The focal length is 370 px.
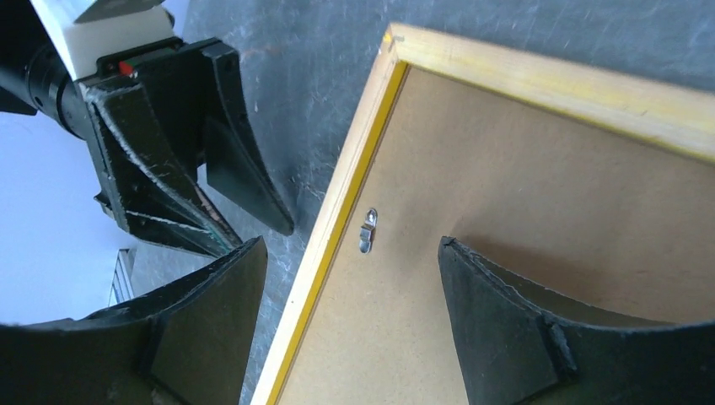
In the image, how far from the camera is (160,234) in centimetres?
22.2

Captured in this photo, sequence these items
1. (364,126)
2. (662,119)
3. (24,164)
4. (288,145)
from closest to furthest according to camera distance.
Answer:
(662,119) → (364,126) → (288,145) → (24,164)

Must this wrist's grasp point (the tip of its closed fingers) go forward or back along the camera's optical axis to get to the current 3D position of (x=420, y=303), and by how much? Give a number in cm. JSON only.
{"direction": "forward", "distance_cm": 2.0}

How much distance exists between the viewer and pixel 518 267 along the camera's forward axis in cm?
13.8

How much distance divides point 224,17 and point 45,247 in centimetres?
48.3

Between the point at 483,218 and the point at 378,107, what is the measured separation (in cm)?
7.5

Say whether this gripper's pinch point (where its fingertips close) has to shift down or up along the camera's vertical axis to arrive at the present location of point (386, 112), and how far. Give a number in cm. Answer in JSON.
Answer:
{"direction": "up", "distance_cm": 6.3}

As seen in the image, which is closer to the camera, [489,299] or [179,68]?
[489,299]

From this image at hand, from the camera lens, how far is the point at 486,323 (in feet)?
0.312

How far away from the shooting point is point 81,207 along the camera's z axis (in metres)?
0.565

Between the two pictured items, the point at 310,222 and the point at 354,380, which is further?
the point at 310,222

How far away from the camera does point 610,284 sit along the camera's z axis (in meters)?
0.117

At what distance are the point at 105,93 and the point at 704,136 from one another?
0.705ft

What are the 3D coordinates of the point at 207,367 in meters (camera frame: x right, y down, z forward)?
(-0.036, 0.040, 0.089)

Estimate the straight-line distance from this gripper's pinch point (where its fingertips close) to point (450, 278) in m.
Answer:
0.041

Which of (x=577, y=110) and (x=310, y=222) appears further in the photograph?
(x=310, y=222)

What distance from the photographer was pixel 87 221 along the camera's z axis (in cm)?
58.1

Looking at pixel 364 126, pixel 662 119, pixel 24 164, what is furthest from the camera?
pixel 24 164

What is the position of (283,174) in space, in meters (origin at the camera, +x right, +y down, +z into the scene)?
(-0.053, -0.022, 0.270)

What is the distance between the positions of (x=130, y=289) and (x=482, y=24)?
0.621 meters

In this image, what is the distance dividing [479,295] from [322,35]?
0.206 m

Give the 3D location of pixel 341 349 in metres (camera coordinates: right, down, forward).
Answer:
(-0.008, 0.083, 0.206)

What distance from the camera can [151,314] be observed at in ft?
0.237

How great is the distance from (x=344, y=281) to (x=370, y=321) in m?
0.027

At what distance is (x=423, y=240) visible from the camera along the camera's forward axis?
0.553ft

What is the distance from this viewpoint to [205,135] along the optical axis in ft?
0.767

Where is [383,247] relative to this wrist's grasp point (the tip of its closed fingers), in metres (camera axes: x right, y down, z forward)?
(0.016, 0.006, 0.036)
